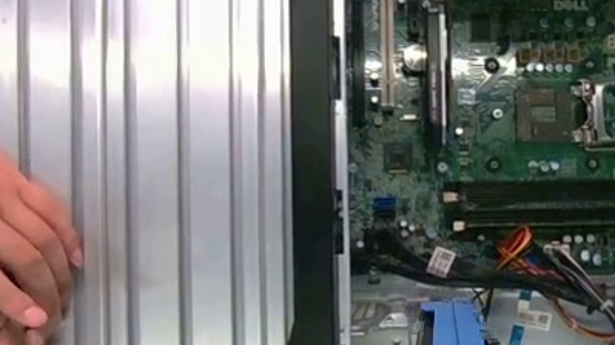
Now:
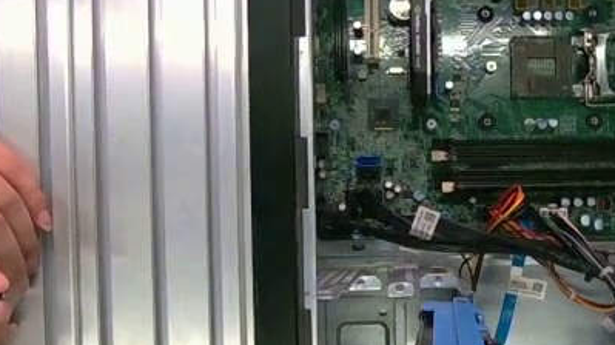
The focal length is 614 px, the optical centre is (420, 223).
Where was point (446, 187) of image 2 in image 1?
[457, 226]
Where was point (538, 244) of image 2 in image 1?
[544, 279]
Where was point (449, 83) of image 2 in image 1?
[459, 130]
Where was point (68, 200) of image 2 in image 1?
[100, 238]
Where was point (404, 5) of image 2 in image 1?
[417, 57]
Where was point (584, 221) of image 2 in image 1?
[584, 256]
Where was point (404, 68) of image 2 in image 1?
[417, 115]
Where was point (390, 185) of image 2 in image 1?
[405, 224]
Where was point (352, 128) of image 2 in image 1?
[368, 171]
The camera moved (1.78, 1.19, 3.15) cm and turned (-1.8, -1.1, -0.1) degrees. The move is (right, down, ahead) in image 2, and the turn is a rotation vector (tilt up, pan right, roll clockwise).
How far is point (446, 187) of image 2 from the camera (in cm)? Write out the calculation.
In image 1: (457, 226)
Lens distortion: small
Corrected for the turn = (457, 226) rotated by (1.8, 1.1, 0.1) degrees = (469, 207)
Parallax in x = 469 - 446 = 23 px
Pixels from centre = 469 - 420 = 49 px
Depth = (focal length * move right - pixels from centre * move ahead) / parallax = (614 * 1.78 - 49 * 3.15) / 23 = (1092.92 - 154.35) / 23 = 938.57 / 23 = 40.8 cm
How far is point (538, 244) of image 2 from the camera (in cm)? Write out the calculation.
In image 1: (544, 279)
Lens distortion: small
Corrected for the turn = (544, 279) rotated by (1.8, 1.1, 0.1) degrees = (556, 260)
Parallax in x = 556 - 538 = 18 px
Pixels from centre = 556 - 420 = 136 px
Depth = (focal length * move right - pixels from centre * move ahead) / parallax = (614 * 1.78 - 136 * 3.15) / 18 = (1092.92 - 428.4) / 18 = 664.52 / 18 = 36.9 cm
